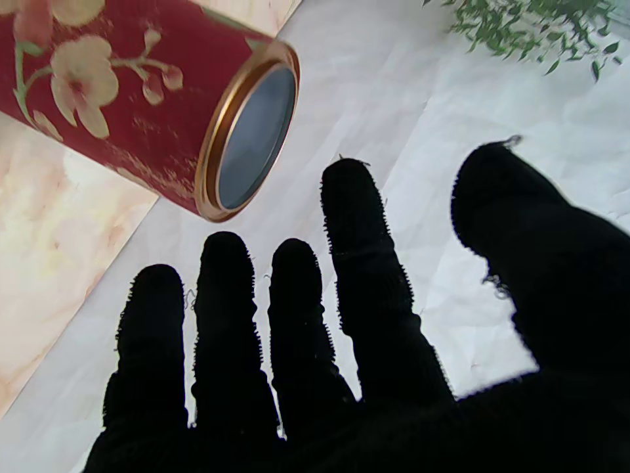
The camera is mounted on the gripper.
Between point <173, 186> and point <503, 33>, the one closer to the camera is point <173, 186>.
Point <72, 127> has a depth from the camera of 16 cm.
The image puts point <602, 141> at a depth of 50 cm.
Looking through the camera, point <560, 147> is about 50 cm away.
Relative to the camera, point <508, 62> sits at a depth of 54 cm.
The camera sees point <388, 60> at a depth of 54 cm.
